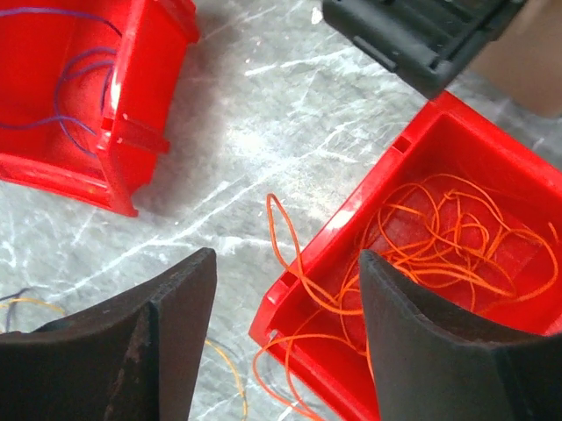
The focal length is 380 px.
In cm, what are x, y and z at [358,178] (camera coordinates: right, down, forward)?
(5.6, -2.3, 26.9)

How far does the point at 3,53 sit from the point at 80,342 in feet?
0.964

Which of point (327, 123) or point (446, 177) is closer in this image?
point (446, 177)

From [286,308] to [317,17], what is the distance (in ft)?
0.700

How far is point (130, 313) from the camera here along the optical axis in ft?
0.277

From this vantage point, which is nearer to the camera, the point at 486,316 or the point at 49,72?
the point at 486,316

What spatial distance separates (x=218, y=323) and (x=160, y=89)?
0.579ft

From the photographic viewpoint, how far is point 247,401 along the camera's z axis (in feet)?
0.905

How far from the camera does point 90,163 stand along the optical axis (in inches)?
12.29

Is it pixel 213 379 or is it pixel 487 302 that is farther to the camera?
pixel 213 379

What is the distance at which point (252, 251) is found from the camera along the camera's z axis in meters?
0.283

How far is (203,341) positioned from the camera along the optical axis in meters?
0.132

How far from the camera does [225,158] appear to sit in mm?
293

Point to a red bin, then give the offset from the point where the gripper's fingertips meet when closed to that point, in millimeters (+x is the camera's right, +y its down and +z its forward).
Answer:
(342,220), offset (30, -13, 43)

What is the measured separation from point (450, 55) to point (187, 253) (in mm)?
228

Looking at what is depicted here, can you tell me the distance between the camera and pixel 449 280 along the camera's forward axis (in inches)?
9.56

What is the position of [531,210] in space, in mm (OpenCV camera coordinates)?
(142, 0, 207)

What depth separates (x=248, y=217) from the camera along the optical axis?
0.937 feet
